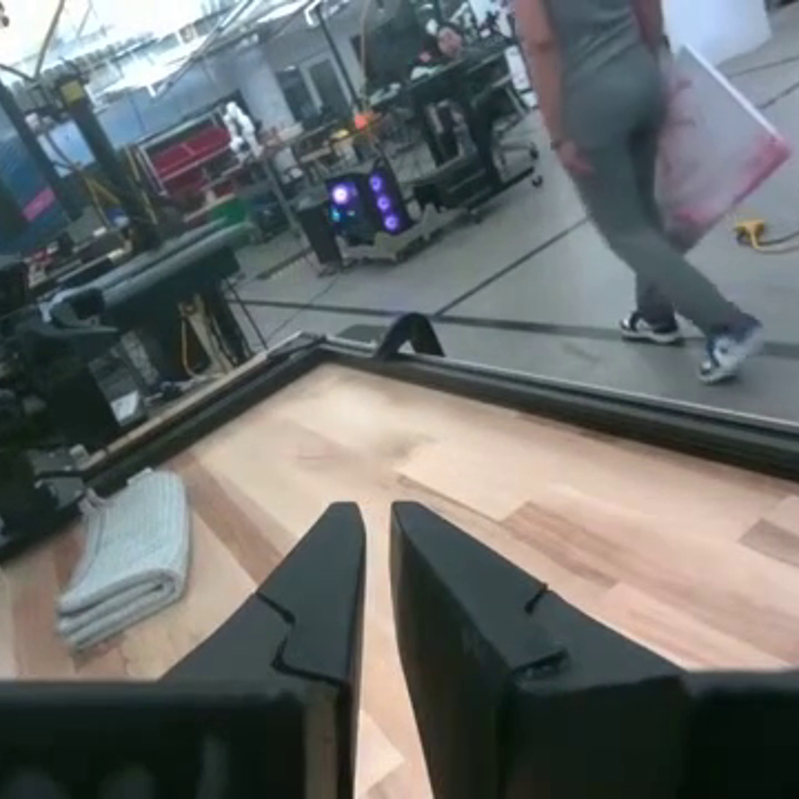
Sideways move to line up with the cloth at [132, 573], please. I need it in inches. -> left: 5.3
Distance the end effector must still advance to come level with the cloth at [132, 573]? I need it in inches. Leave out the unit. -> 13.4
